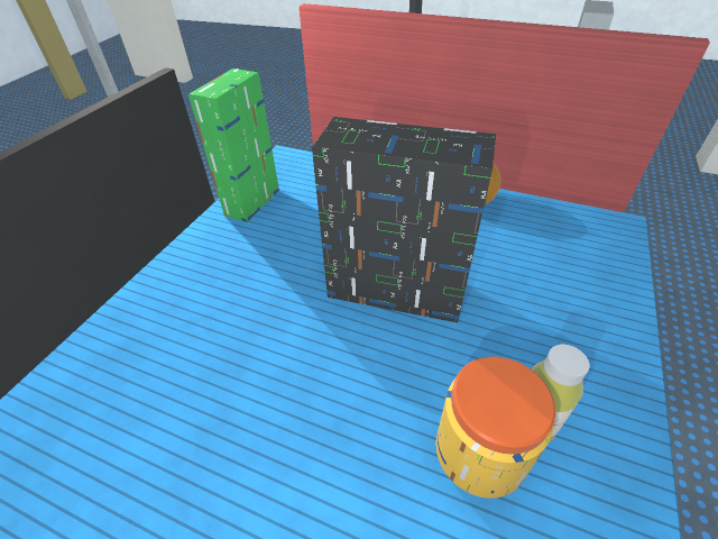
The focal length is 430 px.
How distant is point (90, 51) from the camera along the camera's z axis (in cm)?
190.2

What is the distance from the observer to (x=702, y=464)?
1049 millimetres

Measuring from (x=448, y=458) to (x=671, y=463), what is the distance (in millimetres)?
205

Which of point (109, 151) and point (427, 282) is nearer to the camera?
point (427, 282)

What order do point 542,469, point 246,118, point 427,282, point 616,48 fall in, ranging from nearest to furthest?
point 542,469, point 427,282, point 246,118, point 616,48

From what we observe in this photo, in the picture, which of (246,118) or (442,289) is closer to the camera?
(442,289)

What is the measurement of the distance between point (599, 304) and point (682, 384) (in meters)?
0.970

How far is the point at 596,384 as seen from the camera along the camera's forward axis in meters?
0.437

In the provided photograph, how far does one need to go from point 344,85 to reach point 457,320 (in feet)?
1.857

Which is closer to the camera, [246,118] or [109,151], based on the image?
[246,118]

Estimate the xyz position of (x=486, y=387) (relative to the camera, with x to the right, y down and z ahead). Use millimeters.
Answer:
(97, 90, 326)

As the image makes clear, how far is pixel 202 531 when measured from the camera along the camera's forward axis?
1.145ft

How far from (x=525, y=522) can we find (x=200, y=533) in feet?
0.866

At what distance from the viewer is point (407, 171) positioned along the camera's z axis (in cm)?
37.7

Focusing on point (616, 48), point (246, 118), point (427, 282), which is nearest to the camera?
point (427, 282)

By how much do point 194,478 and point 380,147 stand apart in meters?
0.336

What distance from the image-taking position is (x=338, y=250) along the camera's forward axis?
46.8 centimetres

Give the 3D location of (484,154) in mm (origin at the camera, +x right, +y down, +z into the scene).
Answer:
(108, -99, 371)

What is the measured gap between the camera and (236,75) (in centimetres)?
56.0

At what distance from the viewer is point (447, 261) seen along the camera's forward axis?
436 mm

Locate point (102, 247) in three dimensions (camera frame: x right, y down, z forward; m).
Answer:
(-0.446, -0.038, 0.747)

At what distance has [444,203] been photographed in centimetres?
39.0

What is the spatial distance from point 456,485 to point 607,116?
63.9 cm
